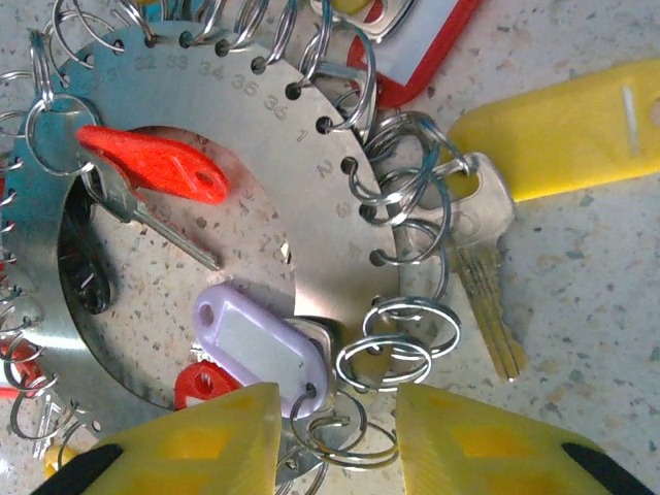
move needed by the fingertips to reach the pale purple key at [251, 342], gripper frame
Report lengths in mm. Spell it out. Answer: Left: twenty-three millimetres, then up: two millimetres, then forward: nineteen millimetres
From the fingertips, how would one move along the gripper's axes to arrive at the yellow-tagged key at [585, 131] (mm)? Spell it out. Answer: Right: fifty millimetres, then up: fifty-eight millimetres, then forward: sixteen millimetres
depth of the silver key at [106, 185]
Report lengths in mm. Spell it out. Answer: One hundred eighteen millimetres
